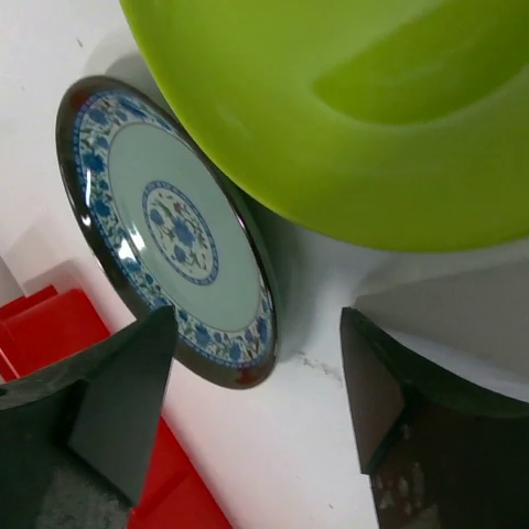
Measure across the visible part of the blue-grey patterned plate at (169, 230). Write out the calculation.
True size ~ 14.1 cm
Edge pixels: (80, 82), (261, 379)
Apparent size = sqrt((261 - 80)**2 + (379 - 82)**2) = 348 px
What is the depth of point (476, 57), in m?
0.08
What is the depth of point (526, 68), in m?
0.08
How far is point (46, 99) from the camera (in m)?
0.24
